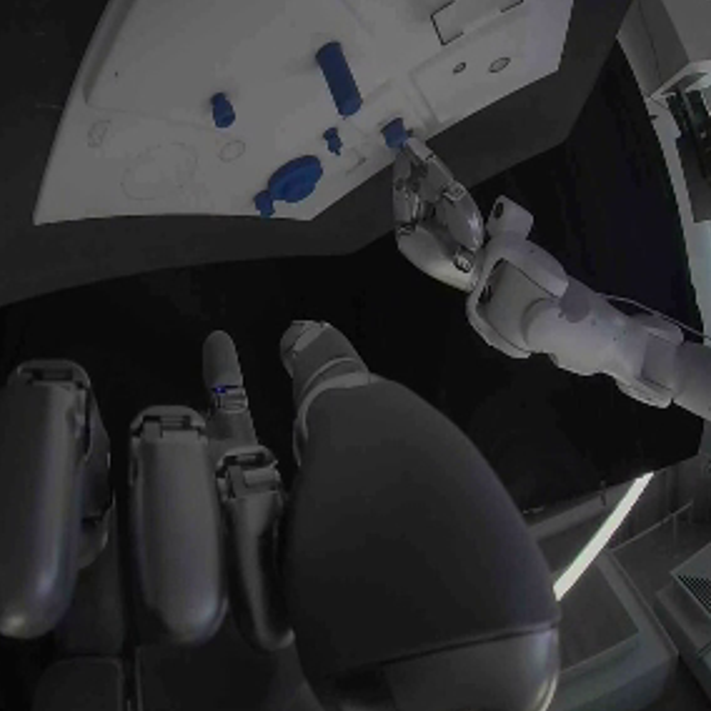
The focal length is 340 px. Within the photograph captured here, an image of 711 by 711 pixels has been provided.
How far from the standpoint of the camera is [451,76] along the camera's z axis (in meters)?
0.28

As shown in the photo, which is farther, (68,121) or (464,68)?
(464,68)

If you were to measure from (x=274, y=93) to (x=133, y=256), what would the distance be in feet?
0.77

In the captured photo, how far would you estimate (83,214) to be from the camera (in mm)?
203

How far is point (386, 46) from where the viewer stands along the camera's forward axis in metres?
0.22

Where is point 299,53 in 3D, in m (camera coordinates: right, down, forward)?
(-0.029, -0.150, 0.178)

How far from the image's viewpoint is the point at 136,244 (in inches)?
12.13

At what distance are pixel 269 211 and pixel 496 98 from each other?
0.30 metres

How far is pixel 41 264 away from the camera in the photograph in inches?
8.67

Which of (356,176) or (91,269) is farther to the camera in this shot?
(356,176)

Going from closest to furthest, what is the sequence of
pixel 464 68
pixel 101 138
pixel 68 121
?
pixel 68 121 → pixel 101 138 → pixel 464 68

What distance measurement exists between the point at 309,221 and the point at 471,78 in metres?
0.31

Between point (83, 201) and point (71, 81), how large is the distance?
97mm

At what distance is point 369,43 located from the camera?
20.5 centimetres

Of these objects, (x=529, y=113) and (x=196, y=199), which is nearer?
(x=196, y=199)

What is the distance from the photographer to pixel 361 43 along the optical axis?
196 mm

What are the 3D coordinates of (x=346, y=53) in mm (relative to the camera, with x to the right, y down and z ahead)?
(-1, -165, 199)

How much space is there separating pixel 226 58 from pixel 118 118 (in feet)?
0.24

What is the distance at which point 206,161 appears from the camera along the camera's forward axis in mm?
248

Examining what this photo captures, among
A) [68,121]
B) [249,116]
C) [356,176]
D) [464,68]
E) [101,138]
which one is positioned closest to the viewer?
[68,121]

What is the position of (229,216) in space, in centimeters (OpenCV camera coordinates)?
(-14.8, -13.8, 37.7)

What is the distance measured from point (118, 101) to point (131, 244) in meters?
0.21

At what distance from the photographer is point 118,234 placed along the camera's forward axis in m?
0.27
